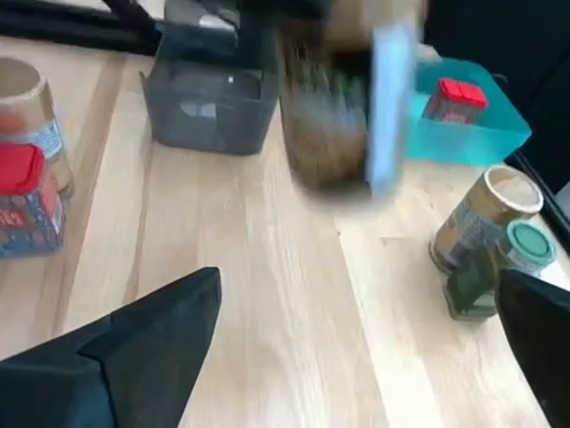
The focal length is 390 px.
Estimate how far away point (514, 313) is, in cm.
9.6
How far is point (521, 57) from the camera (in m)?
1.380
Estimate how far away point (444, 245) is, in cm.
39.6
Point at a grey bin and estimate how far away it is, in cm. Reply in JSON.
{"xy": [191, 73], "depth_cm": 51.3}
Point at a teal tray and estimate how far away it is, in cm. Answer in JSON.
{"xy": [479, 143], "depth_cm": 51.6}
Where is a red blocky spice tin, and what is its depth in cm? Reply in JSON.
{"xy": [1, 209], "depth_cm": 26.5}
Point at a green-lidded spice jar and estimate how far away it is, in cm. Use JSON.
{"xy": [524, 251], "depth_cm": 30.1}
